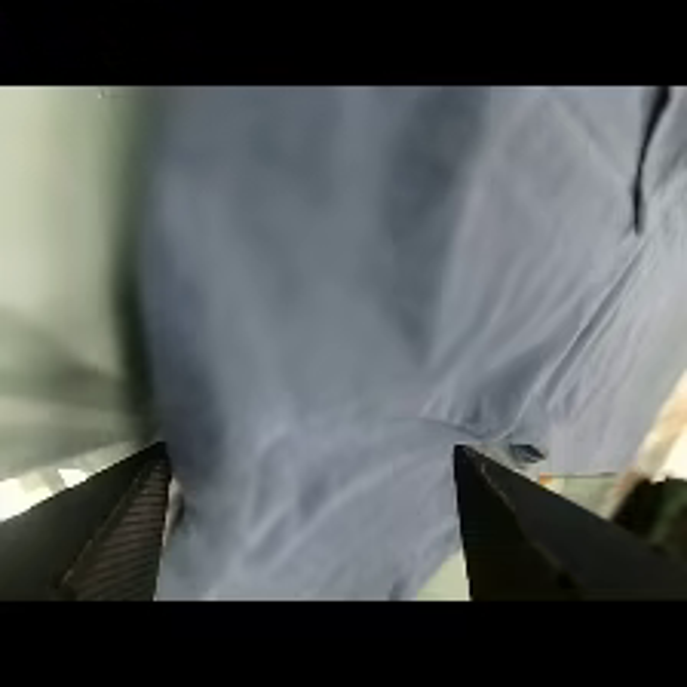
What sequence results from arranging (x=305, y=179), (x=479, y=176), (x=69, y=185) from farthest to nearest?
(x=479, y=176)
(x=305, y=179)
(x=69, y=185)

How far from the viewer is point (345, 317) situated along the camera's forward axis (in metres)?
0.201

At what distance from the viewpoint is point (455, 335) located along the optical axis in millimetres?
254

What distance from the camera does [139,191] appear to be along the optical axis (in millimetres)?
135

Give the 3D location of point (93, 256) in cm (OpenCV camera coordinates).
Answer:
(-4.2, -1.8, 13.5)

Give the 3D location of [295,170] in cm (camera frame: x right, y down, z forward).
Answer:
(-0.5, -4.0, 16.0)

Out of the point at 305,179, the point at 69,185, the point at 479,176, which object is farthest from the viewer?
the point at 479,176

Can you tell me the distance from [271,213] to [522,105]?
0.095 m

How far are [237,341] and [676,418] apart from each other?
537 mm

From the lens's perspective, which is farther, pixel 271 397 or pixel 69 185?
pixel 271 397

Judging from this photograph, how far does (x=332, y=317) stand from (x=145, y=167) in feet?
0.252

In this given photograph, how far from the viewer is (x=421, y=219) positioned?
8.03 inches

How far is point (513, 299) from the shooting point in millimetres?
273

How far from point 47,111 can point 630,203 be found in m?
0.260

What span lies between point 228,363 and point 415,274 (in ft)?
0.226

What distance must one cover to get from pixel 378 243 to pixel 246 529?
9.3 cm

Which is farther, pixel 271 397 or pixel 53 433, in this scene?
pixel 271 397

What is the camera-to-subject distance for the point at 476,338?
0.267 m

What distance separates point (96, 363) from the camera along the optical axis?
14.8cm

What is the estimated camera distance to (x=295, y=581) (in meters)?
0.261

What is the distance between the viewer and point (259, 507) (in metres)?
0.219

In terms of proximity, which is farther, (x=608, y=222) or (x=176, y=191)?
(x=608, y=222)

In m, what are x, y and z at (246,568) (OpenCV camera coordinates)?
(-0.023, 0.067, 0.231)
